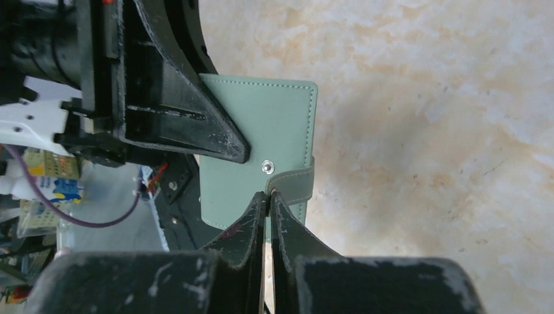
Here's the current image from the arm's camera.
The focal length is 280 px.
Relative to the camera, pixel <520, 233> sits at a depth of 17.8 cm.
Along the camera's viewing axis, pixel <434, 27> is 23.7 cm out.
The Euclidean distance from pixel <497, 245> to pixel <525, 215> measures 2.6 cm.
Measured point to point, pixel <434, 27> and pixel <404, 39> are 2.5 cm apart.
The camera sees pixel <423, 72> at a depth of 23.6 cm.
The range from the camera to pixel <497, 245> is 18.4 cm.
